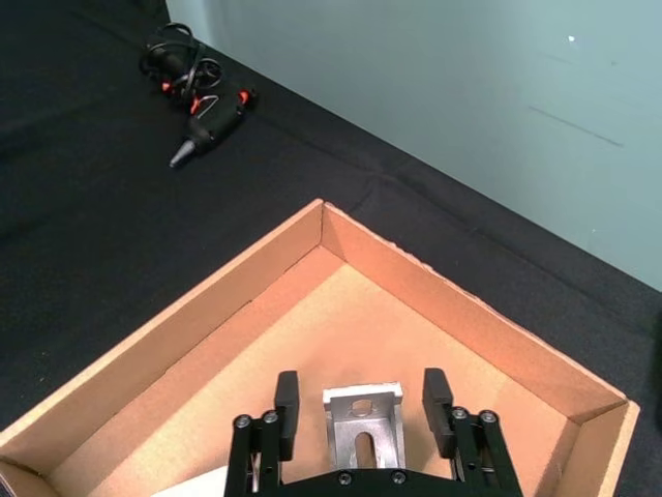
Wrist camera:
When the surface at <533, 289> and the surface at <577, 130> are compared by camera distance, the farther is the surface at <577, 130>.
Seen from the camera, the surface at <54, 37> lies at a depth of 45 cm.
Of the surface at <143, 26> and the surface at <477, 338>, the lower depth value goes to the surface at <477, 338>.
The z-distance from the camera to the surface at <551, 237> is 31 cm.
